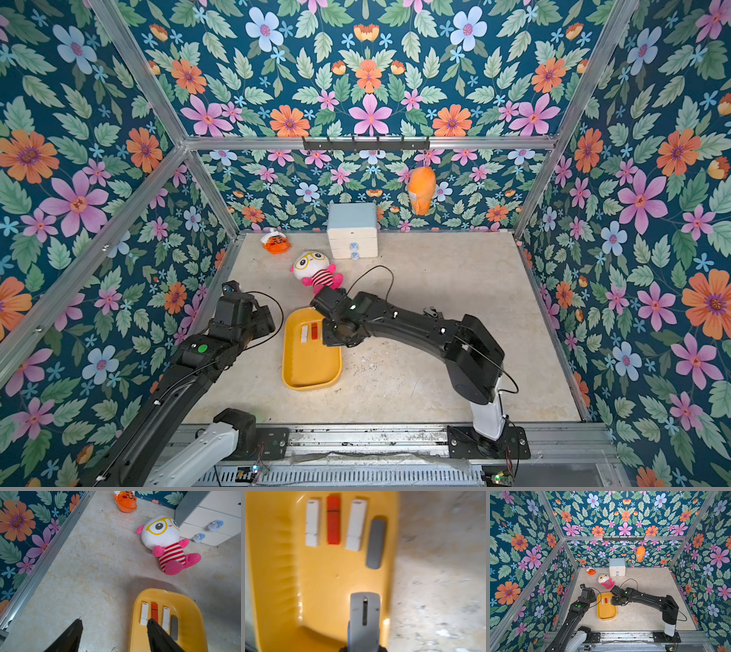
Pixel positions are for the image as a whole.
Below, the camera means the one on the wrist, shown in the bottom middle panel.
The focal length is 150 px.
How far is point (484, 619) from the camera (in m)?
0.161
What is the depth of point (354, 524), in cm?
17.9
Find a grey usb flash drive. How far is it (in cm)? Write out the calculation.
Pixel: (364, 622)
Edge pixels: (348, 638), (379, 640)
Apparent span = sqrt((379 - 348)^2 + (640 - 638)^2) = 31 px
True span ≈ 1.7 cm
Distance from the camera = focal length * true span / apparent span = 150 * 1.7 / 31 = 8.2 cm
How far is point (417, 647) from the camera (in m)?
0.188
